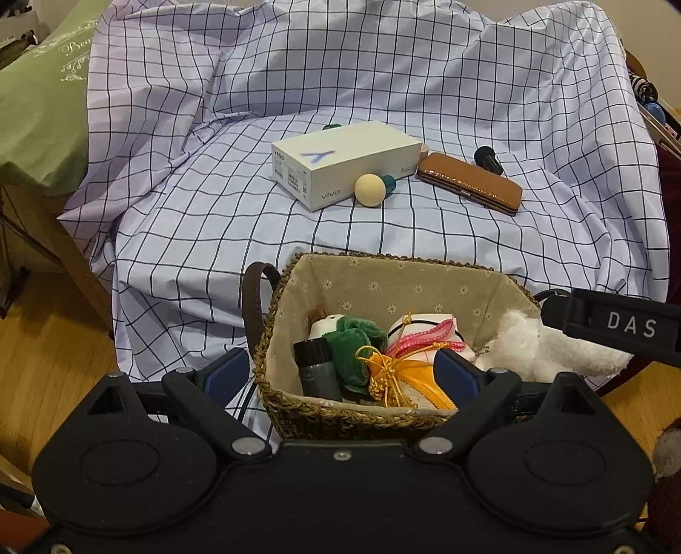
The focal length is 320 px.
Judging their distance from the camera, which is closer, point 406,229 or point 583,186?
point 406,229

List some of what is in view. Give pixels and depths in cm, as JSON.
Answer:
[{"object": "basket", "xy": [294, 298], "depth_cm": 26.0}]

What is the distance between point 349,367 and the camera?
23.6cm

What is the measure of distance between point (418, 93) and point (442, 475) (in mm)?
621

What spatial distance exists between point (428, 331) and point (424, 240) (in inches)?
4.28

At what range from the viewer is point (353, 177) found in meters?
0.36

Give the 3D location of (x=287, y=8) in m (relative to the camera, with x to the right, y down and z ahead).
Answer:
(-0.102, -0.489, 0.416)

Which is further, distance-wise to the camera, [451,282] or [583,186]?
[583,186]

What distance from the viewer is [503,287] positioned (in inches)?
11.96

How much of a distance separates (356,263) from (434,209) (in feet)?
0.41

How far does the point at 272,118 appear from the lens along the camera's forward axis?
533 mm

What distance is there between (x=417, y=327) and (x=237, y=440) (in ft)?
0.78

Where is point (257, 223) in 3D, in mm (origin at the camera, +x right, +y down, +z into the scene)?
(-94, -59, 333)

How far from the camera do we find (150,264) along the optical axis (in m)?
0.30

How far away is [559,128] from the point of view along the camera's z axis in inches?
16.95

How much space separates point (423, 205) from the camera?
375mm

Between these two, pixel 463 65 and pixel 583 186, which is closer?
pixel 583 186

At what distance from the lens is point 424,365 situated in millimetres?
241
